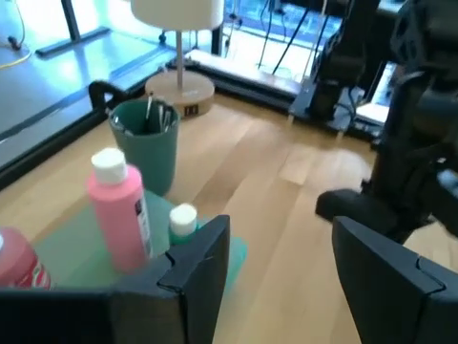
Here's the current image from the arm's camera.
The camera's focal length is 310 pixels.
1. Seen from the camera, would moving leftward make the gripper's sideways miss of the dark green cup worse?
no
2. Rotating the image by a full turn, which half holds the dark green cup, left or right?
left
